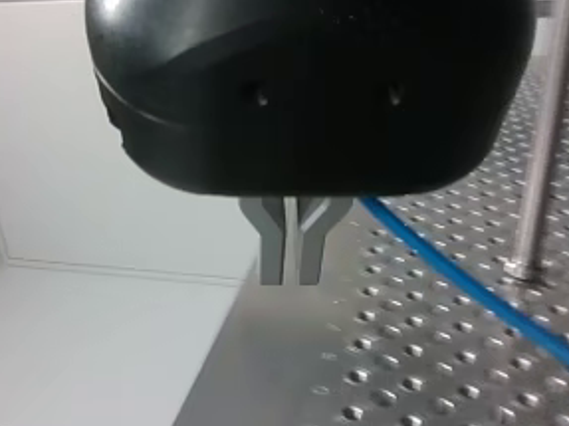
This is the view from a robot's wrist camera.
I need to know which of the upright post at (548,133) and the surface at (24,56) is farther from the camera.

The surface at (24,56) is the farther one.

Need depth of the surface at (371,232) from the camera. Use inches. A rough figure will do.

13in.

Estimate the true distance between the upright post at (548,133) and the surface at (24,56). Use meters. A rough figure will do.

1.31m

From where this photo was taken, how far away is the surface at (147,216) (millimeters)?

Estimated at 1455mm.

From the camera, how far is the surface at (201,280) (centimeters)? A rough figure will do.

It's roughly 150cm from the lens.

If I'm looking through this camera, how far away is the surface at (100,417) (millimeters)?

It's 1115mm away.

